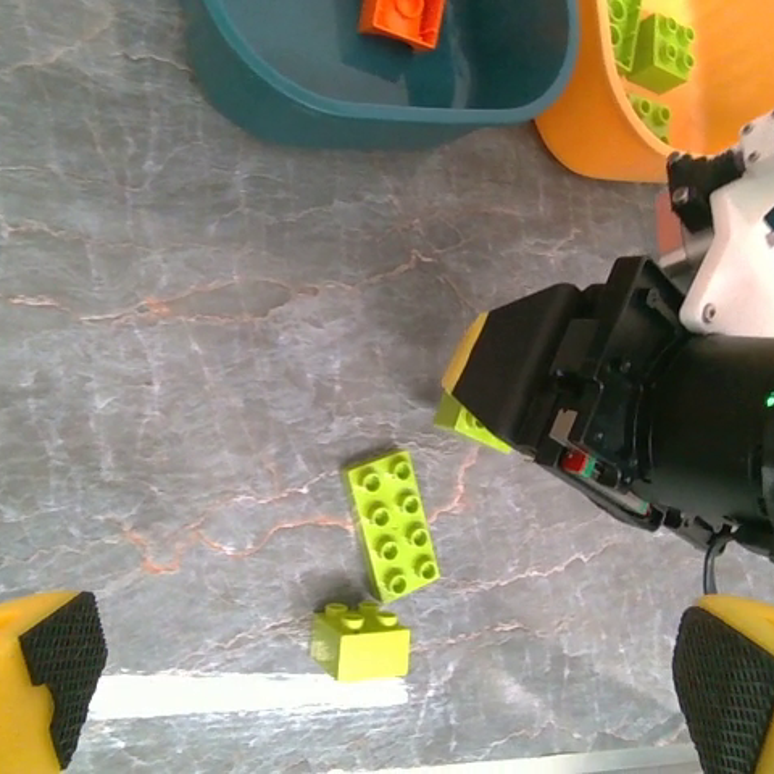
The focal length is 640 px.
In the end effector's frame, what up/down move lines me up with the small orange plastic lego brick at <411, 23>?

Up 9.7 cm.

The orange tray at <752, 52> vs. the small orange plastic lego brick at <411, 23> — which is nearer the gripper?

The small orange plastic lego brick.

